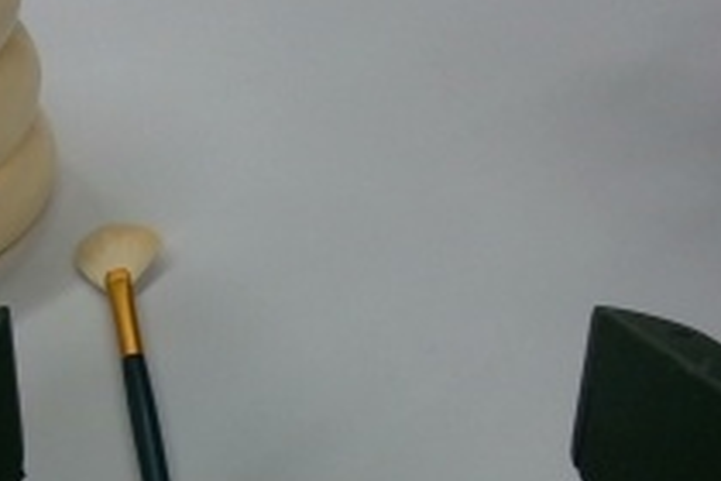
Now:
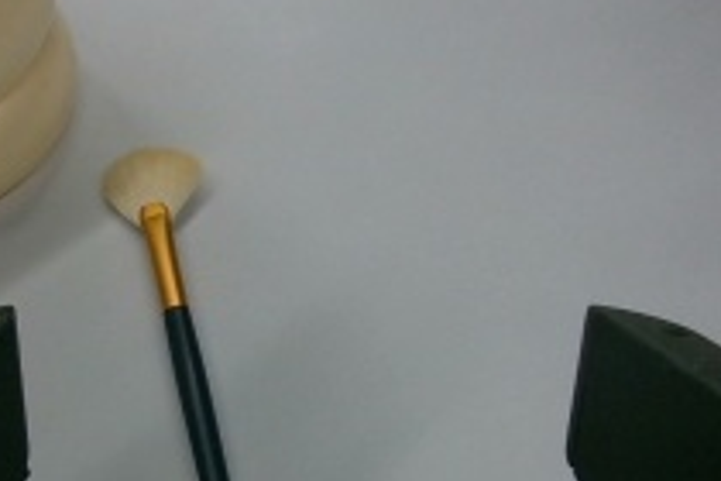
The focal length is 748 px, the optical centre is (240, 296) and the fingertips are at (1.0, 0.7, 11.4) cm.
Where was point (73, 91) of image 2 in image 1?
[52, 181]
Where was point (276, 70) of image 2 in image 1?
[233, 165]
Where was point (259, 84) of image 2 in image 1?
[218, 176]
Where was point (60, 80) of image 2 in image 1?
[40, 168]
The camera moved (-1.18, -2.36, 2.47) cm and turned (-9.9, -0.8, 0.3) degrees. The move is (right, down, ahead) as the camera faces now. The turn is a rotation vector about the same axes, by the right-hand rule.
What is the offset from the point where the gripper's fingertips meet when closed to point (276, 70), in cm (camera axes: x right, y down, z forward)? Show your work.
Match in image 1: (233, 165)
Lens distortion: small
Corrected for the turn = (233, 165) rotated by (9.9, 0.8, -0.3) degrees = (242, 26)
Parallax in y = 26 − 70 = -44 px
Pixels from centre = 26 − 296 = -270 px
Depth = (focal length × move down − pixels from centre × move ahead) / parallax = (748 × (-2.36) − (-270) × 2.47) / (-44) = (-1765.28 − (-666.9)) / (-44) = -1098.38 / (-44) = 25.0 cm
Right of the camera = (x − centre x) × depth / focal length = (276 − 240) × 25.0 / 748 = 1.2 cm
Down from the camera = (y − centre y) × depth / focal length = (70 − 296) × 25.0 / 748 = -7.6 cm
Offset = (right, down, depth) − fingertips = (1.2, -7.6, 25.0) − (1.0, 0.7, 11.4) = (0.2, -8.3, 13.6) cm
If I closed now, would that point be between the fingertips? no
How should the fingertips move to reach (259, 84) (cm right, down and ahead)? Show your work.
Match in image 1: (218, 176)
Lens distortion: small
Corrected for the turn = (218, 176) rotated by (9.9, 0.8, -0.3) degrees = (227, 38)
Parallax in y = 38 − 84 = -46 px
Pixels from centre = 38 − 296 = -258 px
Depth = (focal length × move down − pixels from centre × move ahead) / parallax = (748 × (-2.36) − (-258) × 2.47) / (-46) = (-1765.28 − (-637.26)) / (-46) = -1128.02 / (-46) = 24.5 cm
Right of the camera = (x − centre x) × depth / focal length = (259 − 240) × 24.5 / 748 = 0.6 cm
Down from the camera = (y − centre y) × depth / focal length = (84 − 296) × 24.5 / 748 = -6.9 cm
Offset = (right, down, depth) − fingertips = (0.6, -6.9, 24.5) − (1.0, 0.7, 11.4) = (-0.4, -7.6, 13.1) cm
If I closed now, would that point be between the fingertips? no
